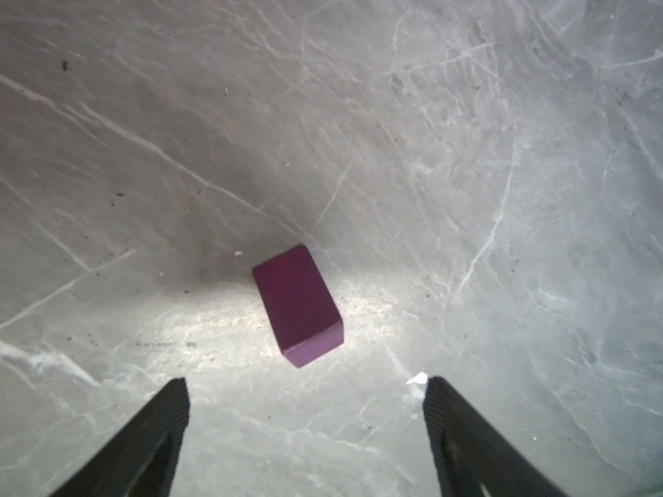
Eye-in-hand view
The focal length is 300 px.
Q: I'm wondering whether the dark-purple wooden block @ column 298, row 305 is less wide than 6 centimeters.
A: yes
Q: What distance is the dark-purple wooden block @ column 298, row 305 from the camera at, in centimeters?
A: 13.5 centimeters
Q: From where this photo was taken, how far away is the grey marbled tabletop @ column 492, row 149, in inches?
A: 6.6 inches
